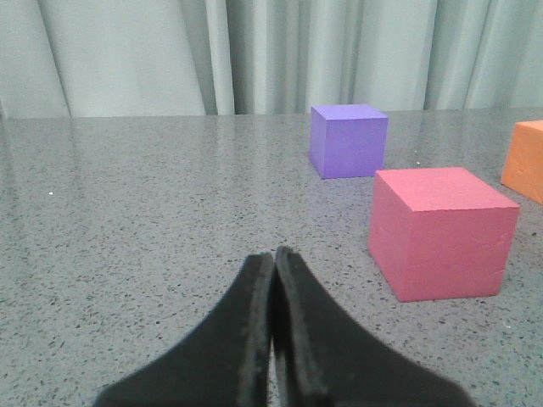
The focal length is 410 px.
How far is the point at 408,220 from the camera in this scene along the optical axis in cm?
22.4

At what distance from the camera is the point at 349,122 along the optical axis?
0.387 meters

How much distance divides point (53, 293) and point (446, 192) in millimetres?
235

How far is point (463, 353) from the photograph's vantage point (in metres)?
0.206

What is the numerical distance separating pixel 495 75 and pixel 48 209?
66.8 centimetres

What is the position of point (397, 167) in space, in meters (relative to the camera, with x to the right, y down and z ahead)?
(0.132, -0.018, 0.437)

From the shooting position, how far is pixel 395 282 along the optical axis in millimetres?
245

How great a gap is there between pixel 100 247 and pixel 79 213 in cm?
6.3

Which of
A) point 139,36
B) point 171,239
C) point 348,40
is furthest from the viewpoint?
point 348,40

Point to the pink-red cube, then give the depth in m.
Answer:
(441, 233), 0.224 m

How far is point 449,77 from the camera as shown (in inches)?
26.34

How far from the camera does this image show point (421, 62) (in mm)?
650

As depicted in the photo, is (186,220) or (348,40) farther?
(348,40)

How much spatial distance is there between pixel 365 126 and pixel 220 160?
6.27 inches

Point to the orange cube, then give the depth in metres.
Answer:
(526, 160), 0.368 metres

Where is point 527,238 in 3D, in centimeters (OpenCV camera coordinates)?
(18.6, 4.0, 30.7)

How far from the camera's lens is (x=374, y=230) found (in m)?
0.275

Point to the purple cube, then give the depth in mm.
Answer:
[348,141], 395 mm

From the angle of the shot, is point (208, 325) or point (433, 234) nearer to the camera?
point (208, 325)

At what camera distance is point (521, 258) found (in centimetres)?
28.3
